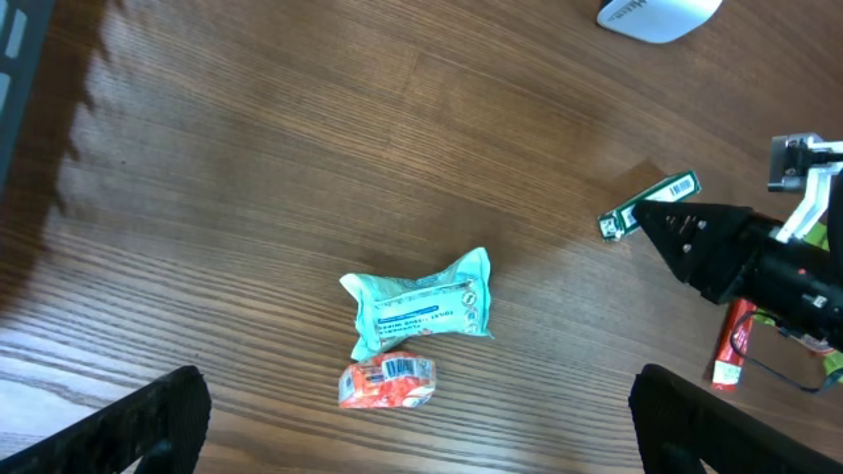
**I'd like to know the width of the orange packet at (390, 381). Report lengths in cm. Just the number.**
4.1

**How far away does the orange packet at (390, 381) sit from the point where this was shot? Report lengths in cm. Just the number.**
33.0

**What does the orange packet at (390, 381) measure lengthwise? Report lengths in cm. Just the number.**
7.3

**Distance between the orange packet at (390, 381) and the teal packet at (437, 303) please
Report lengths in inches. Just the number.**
2.8

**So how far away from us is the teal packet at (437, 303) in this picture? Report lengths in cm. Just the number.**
33.6

